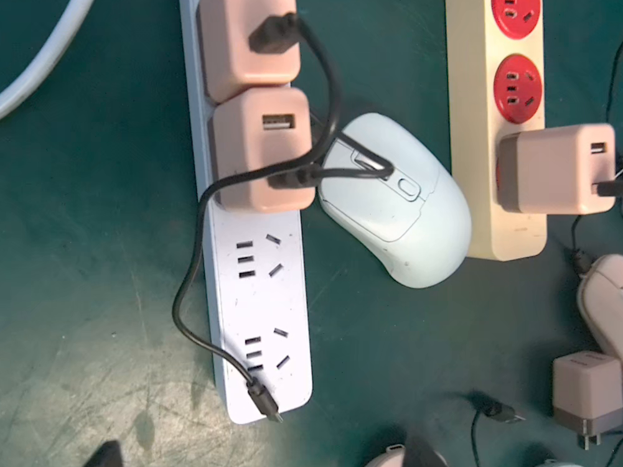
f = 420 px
From where the fingers are now, what move reaches the pink charger at (264, 153)? Give all three directions. Reply in plain English. Answer: Seen from the gripper's frame, the fingertips reach the pink charger at (264, 153) by moving 1 millimeter right, 40 millimeters up and 72 millimeters forward.
